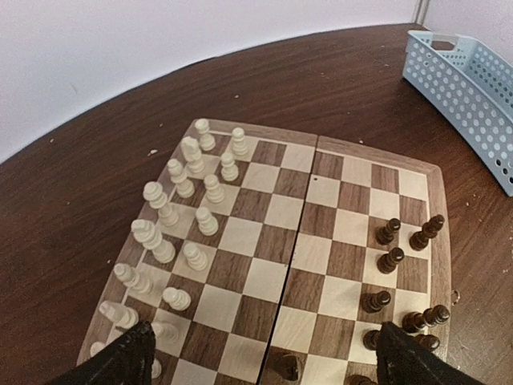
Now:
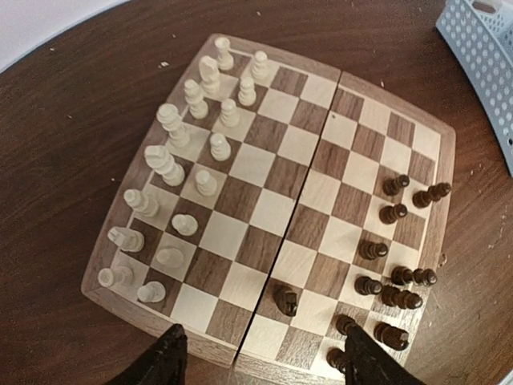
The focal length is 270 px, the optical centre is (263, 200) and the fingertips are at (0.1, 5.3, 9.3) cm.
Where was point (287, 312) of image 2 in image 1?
[288, 377]
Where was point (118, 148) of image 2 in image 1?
[112, 232]
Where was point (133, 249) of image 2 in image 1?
[127, 324]
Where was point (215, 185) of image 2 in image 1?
[205, 259]
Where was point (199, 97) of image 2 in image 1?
[184, 176]
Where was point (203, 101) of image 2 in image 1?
[188, 180]
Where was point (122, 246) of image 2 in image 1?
[115, 322]
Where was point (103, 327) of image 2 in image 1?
out of view
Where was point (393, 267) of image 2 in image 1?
[403, 315]
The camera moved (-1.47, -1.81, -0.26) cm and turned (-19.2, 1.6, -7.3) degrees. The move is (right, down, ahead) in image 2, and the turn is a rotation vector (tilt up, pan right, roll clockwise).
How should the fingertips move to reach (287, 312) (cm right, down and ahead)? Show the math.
Match in image 1: (288, 377)
Lens distortion: too large to triangulate
Depth by eye: about 17.6 cm
Right of the camera: about 1.6 cm
Down from the camera: about 7.8 cm
From the fingertips = (right, down, depth) - fingertips = (1.6, 7.8, 17.6) - (0.1, 5.3, 9.3) = (1.5, 2.5, 8.3) cm
Would the fingertips close on that exact spot? no
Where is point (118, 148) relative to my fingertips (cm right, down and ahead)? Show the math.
Match in image 1: (112, 232)
Lens distortion: too large to triangulate
Depth by eye: about 24.2 cm
Right of the camera: about -14.7 cm
Down from the camera: about -5.2 cm
From the fingertips = (right, down, depth) - fingertips = (-14.7, -5.2, 24.2) - (0.1, 5.3, 9.3) = (-14.8, -10.5, 14.9) cm
Would the fingertips close on that exact spot? no
